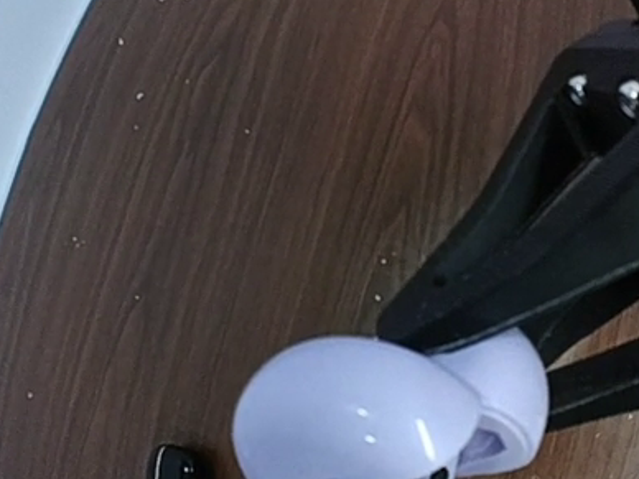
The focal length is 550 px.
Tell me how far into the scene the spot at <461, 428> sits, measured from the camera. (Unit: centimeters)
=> 7.1 centimeters
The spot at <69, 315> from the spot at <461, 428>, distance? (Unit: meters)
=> 0.434 meters
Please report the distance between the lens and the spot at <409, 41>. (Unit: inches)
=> 14.3 inches
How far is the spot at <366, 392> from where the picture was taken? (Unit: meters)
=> 0.073 meters
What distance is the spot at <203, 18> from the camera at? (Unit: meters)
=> 0.464 meters
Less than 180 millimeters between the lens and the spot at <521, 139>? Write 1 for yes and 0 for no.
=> 1
